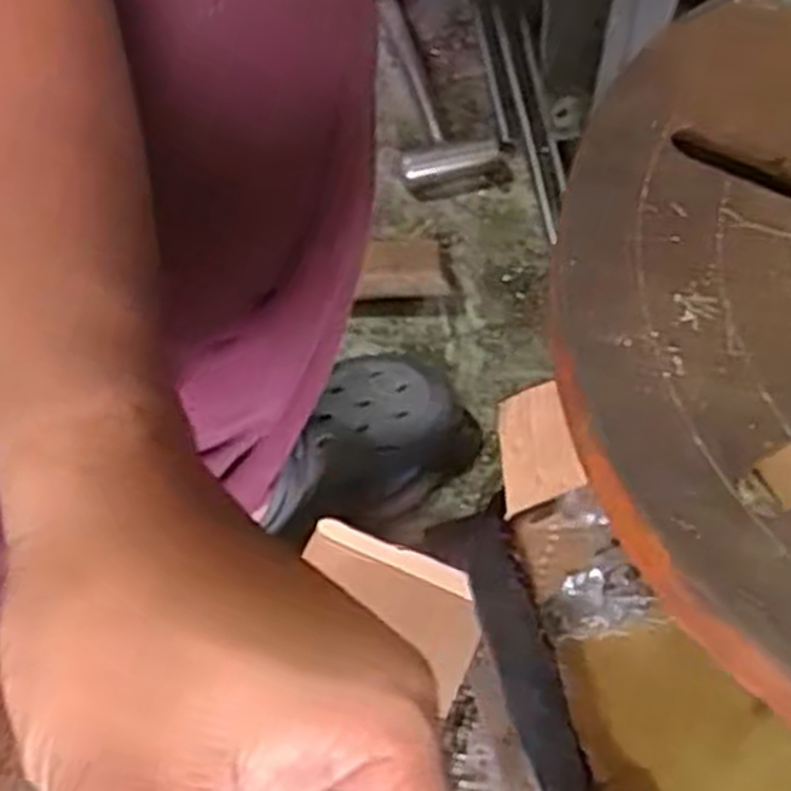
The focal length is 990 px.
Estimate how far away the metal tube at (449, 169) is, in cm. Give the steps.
Edges: (400, 177), (508, 158)
True size ≈ 10.8 cm
Size in pixels = √((508 - 400)² + (177 - 158)²) = 110 px
Distance from the camera = focal length × true size / size in pixels = 990 × 10.8 / 110 = 97.2 cm
